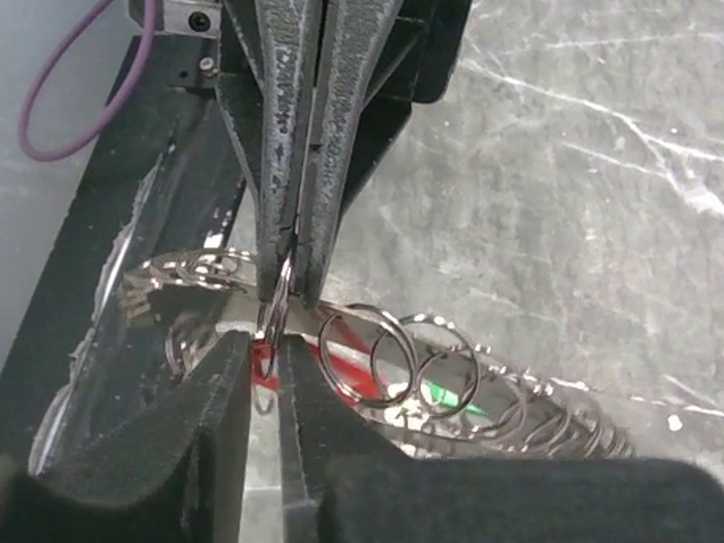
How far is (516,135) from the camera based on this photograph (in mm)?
420

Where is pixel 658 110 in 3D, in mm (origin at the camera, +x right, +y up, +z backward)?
(167, 92, -411)

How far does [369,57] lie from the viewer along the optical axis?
0.126 m

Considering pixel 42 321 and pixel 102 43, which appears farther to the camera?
pixel 102 43

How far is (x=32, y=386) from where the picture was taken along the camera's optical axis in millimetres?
401

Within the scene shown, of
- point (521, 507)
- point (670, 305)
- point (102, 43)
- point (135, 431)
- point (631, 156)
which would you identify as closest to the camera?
point (521, 507)

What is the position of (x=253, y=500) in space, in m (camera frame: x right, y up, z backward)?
(-0.058, -0.120, -0.358)

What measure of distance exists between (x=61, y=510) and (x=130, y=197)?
0.432m

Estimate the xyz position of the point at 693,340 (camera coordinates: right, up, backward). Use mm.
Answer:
(161, -34, -357)

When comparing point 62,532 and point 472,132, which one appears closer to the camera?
point 62,532

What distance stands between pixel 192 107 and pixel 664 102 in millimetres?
296

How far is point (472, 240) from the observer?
15.63 inches

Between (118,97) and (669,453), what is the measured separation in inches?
15.96

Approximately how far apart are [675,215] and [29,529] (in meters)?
0.393

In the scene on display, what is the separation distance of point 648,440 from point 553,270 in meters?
0.096

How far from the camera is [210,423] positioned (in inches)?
3.73

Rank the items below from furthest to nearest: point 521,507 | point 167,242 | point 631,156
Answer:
point 167,242
point 631,156
point 521,507

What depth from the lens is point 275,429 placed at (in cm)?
36.9

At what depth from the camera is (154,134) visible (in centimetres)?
46.3

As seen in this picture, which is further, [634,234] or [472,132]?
[472,132]

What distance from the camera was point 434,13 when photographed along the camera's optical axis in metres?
0.167

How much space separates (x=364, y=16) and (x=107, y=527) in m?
0.102

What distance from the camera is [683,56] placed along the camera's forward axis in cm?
42.3
